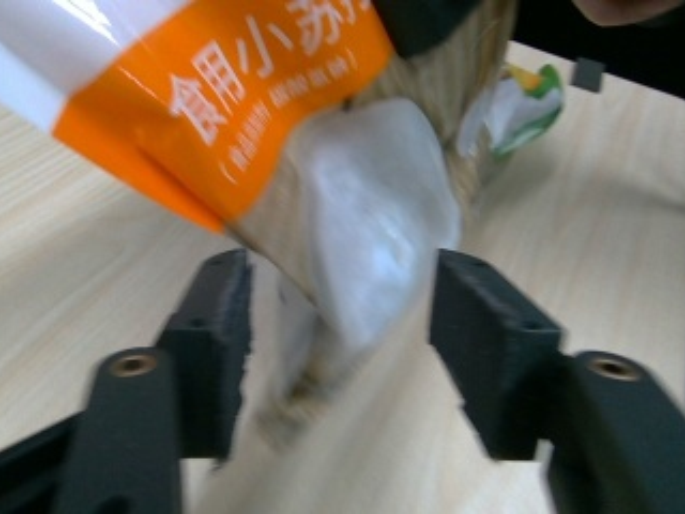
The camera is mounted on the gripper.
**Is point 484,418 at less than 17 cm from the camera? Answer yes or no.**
Yes

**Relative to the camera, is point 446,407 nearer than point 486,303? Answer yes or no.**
No

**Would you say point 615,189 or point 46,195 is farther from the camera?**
point 615,189

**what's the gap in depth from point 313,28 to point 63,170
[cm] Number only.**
11.4

